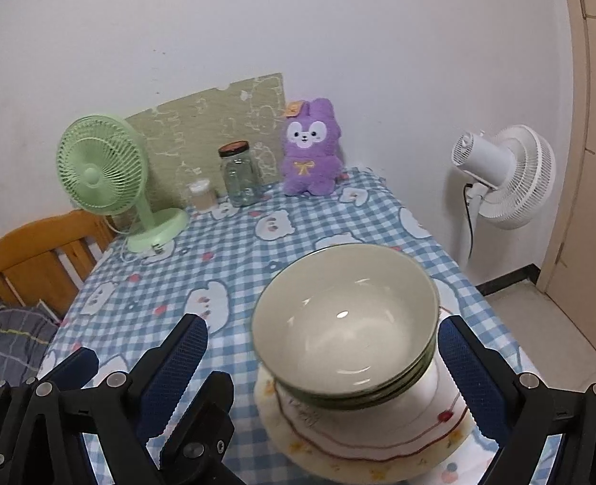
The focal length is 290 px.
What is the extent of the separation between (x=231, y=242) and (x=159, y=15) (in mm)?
569

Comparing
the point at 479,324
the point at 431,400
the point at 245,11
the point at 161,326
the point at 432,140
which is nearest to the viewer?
the point at 431,400

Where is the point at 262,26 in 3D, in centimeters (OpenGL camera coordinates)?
(-9.2, 48.9, -53.5)

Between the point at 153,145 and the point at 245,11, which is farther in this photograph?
the point at 153,145

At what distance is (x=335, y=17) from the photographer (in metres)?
0.54

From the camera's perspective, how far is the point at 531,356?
821mm

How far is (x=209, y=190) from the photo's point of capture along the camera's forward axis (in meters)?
0.67

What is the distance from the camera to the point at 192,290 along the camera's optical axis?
17.58 inches

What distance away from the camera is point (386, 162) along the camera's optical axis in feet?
2.46

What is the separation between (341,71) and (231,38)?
27.5 cm

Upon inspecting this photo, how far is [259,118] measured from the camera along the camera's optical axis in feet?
2.15

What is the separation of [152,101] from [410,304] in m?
0.70

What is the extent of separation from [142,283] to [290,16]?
649 millimetres

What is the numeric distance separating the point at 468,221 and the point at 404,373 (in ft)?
2.23

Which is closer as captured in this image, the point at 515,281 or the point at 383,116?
the point at 383,116

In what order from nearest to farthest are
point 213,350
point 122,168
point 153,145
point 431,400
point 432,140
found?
point 431,400 < point 213,350 < point 122,168 < point 153,145 < point 432,140

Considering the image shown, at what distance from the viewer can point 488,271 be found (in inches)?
42.06

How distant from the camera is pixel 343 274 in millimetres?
232

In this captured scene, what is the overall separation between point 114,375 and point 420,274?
184 millimetres

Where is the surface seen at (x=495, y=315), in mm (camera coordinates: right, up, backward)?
(232, -89, -283)

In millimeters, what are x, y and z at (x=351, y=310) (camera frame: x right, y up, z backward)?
(43, -55, -233)

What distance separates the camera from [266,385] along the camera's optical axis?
0.797ft

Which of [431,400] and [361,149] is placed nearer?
[431,400]
